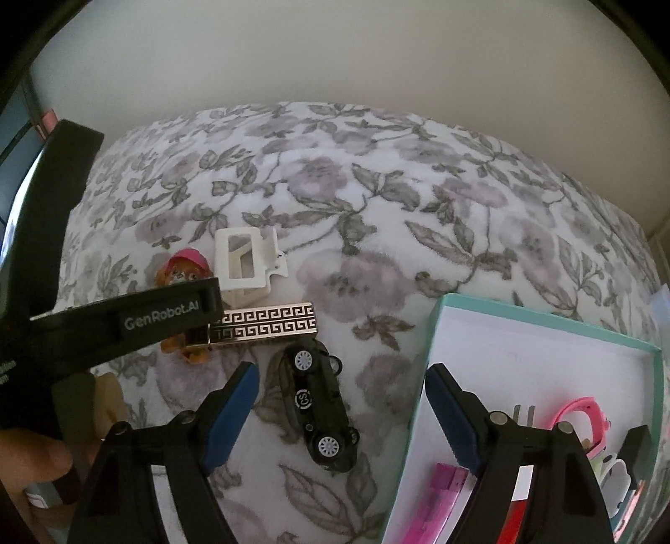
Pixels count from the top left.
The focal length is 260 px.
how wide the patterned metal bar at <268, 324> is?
For the patterned metal bar at <268, 324>, the width is 0.019 m.

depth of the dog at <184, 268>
From where the picture was taken, the dog at <184, 268> is about 0.155 m away.

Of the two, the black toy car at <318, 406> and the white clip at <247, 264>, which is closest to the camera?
Of the white clip at <247, 264> and the black toy car at <318, 406>, the one nearer the lens is the black toy car.

